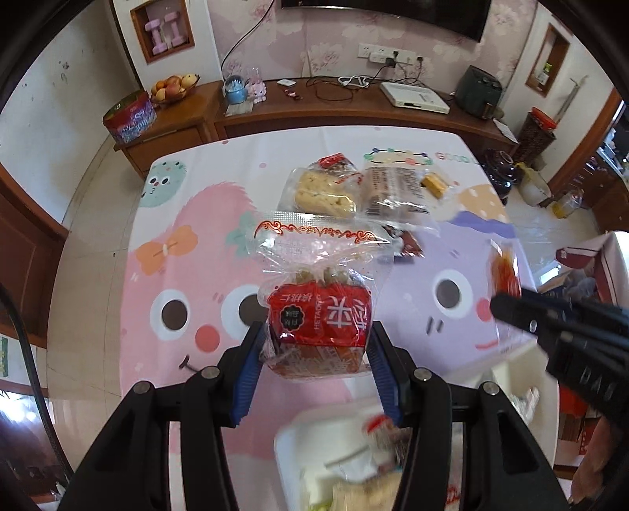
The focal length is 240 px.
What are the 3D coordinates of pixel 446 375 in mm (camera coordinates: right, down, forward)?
(162, 132, 242)

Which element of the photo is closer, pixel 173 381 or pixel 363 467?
pixel 363 467

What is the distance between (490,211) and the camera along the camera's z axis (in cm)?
33.6

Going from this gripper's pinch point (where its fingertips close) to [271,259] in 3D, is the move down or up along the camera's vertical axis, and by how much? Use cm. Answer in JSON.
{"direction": "up", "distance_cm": 3.8}

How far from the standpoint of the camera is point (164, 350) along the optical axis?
25.6 cm

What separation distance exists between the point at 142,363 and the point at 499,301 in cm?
38.5

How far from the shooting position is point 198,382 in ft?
0.22

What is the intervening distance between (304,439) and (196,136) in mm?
1081

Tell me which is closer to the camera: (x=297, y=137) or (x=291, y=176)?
(x=291, y=176)

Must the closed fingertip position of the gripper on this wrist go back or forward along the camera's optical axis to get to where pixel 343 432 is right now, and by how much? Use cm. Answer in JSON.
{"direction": "forward", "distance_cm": 8.9}

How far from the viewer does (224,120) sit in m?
0.91

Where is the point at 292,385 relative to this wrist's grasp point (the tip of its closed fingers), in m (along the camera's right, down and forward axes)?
(-0.022, 0.096, 0.114)

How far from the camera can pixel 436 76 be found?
985 mm

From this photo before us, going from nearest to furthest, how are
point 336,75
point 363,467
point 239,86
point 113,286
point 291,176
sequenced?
point 363,467 → point 291,176 → point 239,86 → point 113,286 → point 336,75

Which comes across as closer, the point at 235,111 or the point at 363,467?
the point at 363,467

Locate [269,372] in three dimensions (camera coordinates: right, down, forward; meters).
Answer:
(-0.049, 0.118, 0.250)

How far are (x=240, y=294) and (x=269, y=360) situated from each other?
19.7 centimetres

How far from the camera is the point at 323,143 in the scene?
0.39 m

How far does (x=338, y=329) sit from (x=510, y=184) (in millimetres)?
1495

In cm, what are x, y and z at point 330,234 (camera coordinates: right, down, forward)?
(0.8, -1.6, 12.0)

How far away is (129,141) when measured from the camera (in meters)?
0.72

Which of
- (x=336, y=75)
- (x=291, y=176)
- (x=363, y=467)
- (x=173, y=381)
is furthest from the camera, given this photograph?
(x=336, y=75)

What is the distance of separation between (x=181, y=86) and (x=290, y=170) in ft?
3.18

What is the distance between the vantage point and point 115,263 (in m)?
1.03

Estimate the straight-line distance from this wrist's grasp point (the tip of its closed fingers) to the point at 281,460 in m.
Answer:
0.12

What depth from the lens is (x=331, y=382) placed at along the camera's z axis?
24.5 centimetres

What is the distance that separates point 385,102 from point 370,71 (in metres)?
0.31
